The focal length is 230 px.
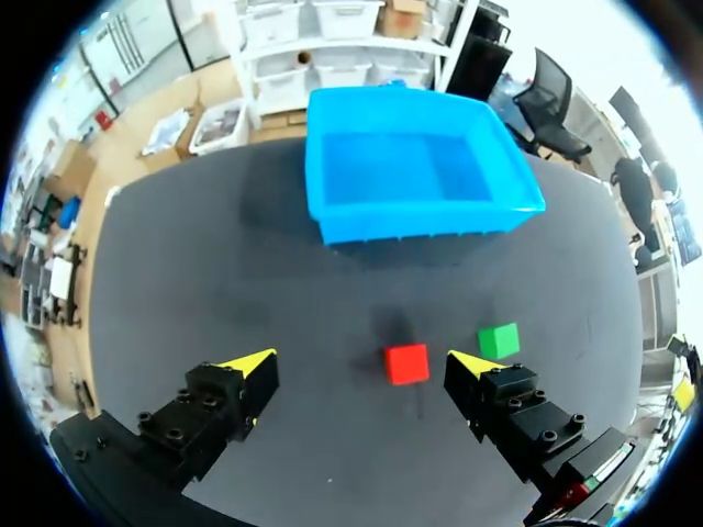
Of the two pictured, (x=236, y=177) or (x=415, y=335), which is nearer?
(x=415, y=335)

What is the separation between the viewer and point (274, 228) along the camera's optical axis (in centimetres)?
22.1

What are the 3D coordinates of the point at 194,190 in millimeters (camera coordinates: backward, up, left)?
(-226, 99, 211)

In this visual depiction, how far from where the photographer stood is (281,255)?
0.214m

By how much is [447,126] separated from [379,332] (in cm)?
27.4

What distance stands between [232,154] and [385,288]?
26.2cm

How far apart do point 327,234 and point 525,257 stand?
0.240 meters

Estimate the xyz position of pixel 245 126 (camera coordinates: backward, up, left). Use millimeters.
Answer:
(-1060, 843, 688)

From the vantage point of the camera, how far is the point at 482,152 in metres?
0.252

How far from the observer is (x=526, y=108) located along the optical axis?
886 mm

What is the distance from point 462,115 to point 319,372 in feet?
1.122

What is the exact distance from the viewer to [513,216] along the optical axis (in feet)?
0.645

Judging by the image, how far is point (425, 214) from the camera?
170mm

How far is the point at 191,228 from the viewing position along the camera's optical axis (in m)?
0.211

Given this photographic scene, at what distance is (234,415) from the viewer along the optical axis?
0.060m

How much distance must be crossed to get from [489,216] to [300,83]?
1.288 meters

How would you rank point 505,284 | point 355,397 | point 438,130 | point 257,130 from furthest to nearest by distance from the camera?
point 257,130
point 438,130
point 505,284
point 355,397

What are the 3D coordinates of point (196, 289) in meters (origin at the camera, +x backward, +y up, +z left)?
(-0.195, -0.021, 0.171)

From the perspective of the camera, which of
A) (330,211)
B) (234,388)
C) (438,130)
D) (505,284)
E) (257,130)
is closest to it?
(234,388)

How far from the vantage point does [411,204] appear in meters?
0.161

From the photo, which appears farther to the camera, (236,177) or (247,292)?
(236,177)

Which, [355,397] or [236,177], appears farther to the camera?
[236,177]

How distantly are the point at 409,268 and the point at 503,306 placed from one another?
0.118 metres
